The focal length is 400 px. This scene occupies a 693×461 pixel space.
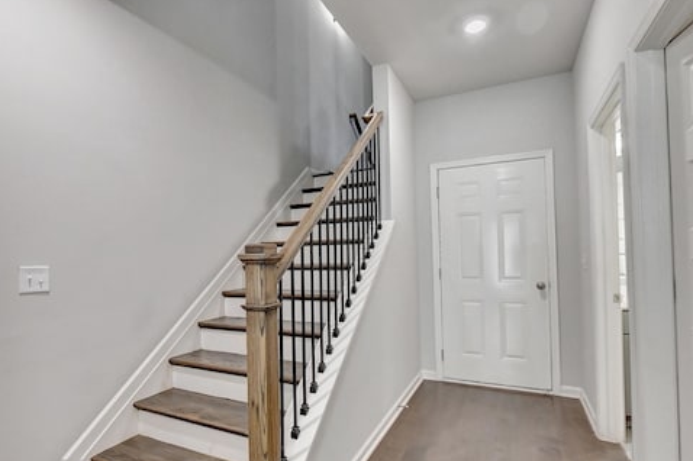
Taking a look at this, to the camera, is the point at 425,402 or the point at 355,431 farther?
the point at 425,402

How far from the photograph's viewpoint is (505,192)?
3553 mm

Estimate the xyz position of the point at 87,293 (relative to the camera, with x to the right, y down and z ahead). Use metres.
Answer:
(-1.30, 0.32, 1.93)

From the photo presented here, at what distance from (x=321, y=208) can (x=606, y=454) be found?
2214mm

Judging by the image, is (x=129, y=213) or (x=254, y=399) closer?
(x=254, y=399)

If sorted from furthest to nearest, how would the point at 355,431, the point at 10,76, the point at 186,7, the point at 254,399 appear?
the point at 186,7 → the point at 355,431 → the point at 10,76 → the point at 254,399

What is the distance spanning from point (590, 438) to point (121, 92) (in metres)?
3.49

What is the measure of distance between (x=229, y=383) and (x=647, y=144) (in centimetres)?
220

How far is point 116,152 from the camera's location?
2.12 meters

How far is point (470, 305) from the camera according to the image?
3601mm

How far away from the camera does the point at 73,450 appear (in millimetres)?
1787

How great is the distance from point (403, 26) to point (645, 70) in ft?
4.76

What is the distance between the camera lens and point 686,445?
150 cm

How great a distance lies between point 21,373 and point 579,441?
3.08 metres

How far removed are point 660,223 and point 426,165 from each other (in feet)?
7.68

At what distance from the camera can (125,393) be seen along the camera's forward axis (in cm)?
204

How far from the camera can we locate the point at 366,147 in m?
2.78

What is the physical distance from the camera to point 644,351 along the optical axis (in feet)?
5.31

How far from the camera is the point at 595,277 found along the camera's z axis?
2722mm

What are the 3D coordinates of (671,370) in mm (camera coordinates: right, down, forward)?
(1216, 530, 1558)

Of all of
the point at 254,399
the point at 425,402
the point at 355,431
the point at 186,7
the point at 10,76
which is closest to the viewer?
the point at 254,399

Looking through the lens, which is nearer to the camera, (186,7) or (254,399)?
(254,399)

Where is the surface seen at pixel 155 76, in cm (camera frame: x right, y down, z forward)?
(-114, -91, 239)
